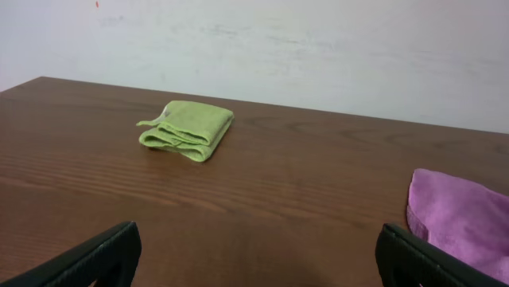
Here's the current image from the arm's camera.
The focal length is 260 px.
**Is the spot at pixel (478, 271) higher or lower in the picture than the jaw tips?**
Lower.

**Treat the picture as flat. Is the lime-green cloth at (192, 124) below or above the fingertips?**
Above.

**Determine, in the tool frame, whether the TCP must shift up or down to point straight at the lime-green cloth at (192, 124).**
Down.

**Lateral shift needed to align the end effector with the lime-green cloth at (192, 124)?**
Left by 107 millimetres.

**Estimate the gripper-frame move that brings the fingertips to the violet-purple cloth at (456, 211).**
Right by 283 millimetres, down by 172 millimetres, forward by 212 millimetres.

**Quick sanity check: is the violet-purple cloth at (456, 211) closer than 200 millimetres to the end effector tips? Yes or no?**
No.

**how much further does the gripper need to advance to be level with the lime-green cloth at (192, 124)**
Roughly 324 millimetres.

